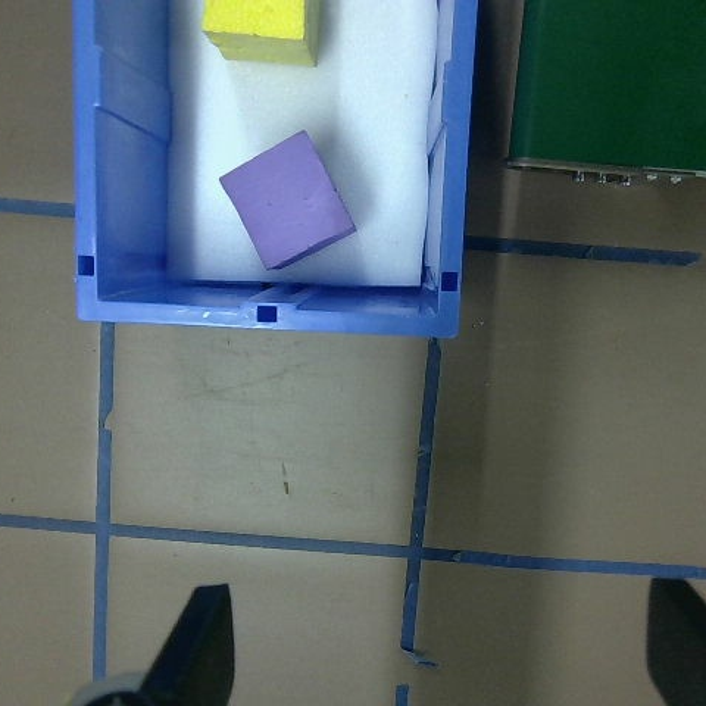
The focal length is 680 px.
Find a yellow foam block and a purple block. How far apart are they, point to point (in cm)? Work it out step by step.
Yellow foam block: at (252, 30), depth ≈ 37.6 cm
Purple block: at (284, 197), depth ≈ 39.5 cm
Gap across the image ≈ 9.0 cm
Depth gap = 39.5 - 37.6 = 1.9 cm
Distance = sqrt(gap across the image^2 + depth gap^2) = sqrt(9.0^2 + 1.9^2) = 9.2 cm
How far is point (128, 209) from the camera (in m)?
0.389
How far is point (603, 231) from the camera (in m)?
0.483
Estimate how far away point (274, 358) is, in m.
0.501
